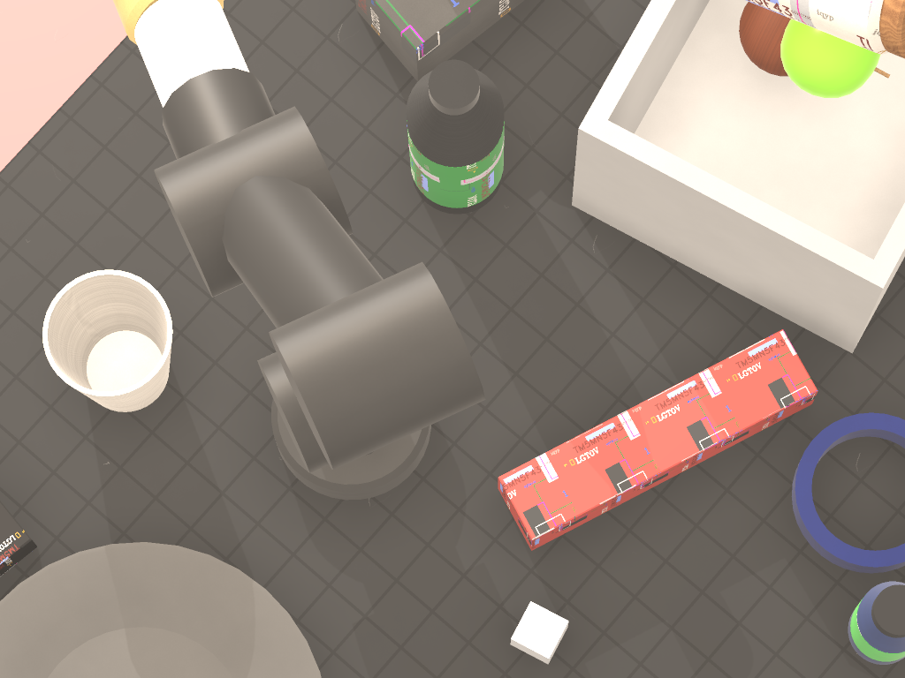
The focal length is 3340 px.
Question: The cup @ (110, 339) is how far from the camera? In centimeters, please. Tell me briefly.
Answer: The cup @ (110, 339) sits about 210 cm away.

Question: Tell me the distance from the camera to the cube @ (539, 632). In centimeters, please. Tell me briefly.
Answer: It's roughly 203 cm from the lens.

Question: Camera-to-bottle @ (456, 138) range? In centimeters, please. Tell me briefly.
Answer: About 198 cm from the camera.

Question: Next, the distance between the bottle @ (456, 138) and the cup @ (110, 339). In centimeters, please. Tell me briefly.
Answer: 27 cm or so.

Question: If I'm looking through this camera, how far away is the box @ (657, 440)? In centimeters, please. Tell me briefly.
Answer: I'd say 204 cm.

Question: Estimate depth: the surface at (596, 446). In centimeters, please. Tell me briefly.
Answer: About 204 cm.

